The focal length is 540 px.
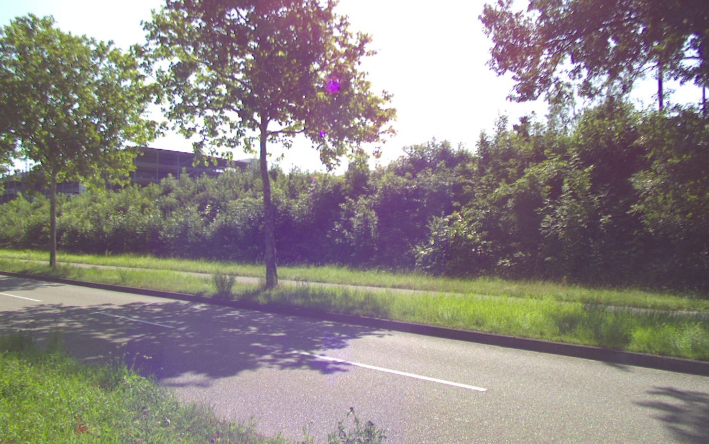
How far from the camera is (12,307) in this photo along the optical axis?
12.3 m

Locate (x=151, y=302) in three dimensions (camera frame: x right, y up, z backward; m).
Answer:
(-5.40, -2.08, -13.92)

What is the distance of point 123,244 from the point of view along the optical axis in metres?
39.2

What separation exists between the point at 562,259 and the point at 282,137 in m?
11.5

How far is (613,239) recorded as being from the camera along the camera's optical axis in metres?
20.5

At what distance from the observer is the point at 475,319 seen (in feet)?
33.5

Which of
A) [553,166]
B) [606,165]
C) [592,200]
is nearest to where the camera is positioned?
[592,200]

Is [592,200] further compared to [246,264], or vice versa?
[246,264]

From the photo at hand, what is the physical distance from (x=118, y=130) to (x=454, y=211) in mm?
16772

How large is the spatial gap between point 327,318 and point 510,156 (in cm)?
2103

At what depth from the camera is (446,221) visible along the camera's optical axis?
2626cm

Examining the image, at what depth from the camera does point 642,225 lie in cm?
2141

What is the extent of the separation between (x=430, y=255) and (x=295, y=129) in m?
8.04

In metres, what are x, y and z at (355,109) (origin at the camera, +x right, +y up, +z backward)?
(0.00, 2.73, -13.59)

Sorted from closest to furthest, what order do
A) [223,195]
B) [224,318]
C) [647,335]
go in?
[647,335], [224,318], [223,195]

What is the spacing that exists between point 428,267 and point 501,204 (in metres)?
4.57

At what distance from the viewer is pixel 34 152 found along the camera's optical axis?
81.2 feet

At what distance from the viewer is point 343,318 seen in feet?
35.9

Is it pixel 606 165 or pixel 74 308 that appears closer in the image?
pixel 74 308

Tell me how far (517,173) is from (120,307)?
19649 mm

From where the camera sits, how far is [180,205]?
4270 cm

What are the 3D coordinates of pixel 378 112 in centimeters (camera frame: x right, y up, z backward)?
(61, 285, -1468)
